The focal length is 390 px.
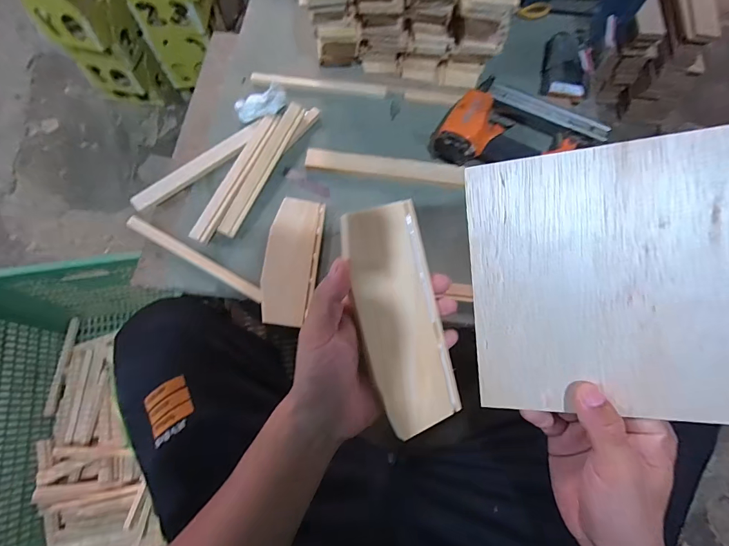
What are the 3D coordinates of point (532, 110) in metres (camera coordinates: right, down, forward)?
(0.257, -0.250, 0.596)

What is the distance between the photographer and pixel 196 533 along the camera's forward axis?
292 millimetres

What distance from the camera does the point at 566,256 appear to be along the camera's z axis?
0.280 m

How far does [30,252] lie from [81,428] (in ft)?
1.664

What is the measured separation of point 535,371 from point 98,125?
1402mm

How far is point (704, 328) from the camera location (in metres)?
0.253

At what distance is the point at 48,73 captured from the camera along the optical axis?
3.976ft

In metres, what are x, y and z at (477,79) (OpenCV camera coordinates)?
(0.191, -0.327, 0.656)

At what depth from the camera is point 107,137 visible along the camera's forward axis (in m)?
1.180

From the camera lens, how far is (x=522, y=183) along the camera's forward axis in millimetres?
285

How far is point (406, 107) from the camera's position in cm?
63.3

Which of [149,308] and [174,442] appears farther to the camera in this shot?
[149,308]

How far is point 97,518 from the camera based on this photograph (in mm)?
805

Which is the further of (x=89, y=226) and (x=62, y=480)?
(x=89, y=226)

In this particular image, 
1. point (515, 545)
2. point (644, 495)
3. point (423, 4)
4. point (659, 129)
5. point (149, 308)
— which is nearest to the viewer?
point (644, 495)

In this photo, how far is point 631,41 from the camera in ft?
3.459

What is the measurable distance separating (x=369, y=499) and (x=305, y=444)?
0.181 m

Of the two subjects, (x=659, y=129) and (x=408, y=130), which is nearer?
(x=408, y=130)

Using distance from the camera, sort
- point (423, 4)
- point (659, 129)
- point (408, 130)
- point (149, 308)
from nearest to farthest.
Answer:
1. point (149, 308)
2. point (423, 4)
3. point (408, 130)
4. point (659, 129)

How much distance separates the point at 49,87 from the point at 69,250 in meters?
0.561

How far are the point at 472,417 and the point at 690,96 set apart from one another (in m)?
1.456

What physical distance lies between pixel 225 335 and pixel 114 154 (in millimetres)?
994

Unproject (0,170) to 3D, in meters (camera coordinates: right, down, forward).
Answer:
(-1.032, -0.292, 1.100)
